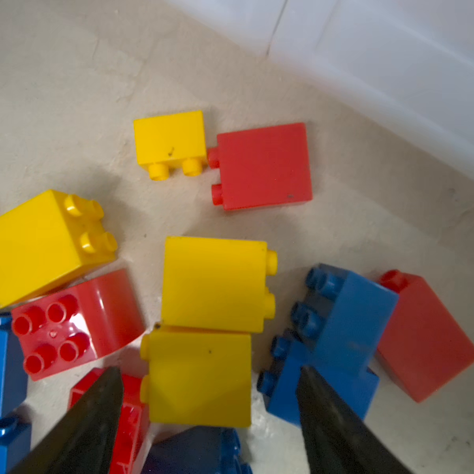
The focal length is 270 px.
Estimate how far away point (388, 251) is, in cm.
12.6
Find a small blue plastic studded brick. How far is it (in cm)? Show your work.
Location: (342, 316)
Edges: (319, 361), (358, 275)
Apparent span = √((358 - 319)² + (361 - 275)²) = 94 px
Physical span ≈ 3.3 cm
Distance from the camera = focal length × physical span / apparent span = 270 × 3.3 / 94 = 9.5 cm
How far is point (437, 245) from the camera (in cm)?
12.4
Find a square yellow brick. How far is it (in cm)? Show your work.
Location: (197, 382)
Edges: (148, 373), (250, 379)
Apparent span = √((250 - 148)² + (379 - 373)²) = 102 px
Physical span ≈ 3.9 cm
Distance from the camera = focal length × physical span / apparent span = 270 × 3.9 / 102 = 10.3 cm
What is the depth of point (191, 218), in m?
0.133
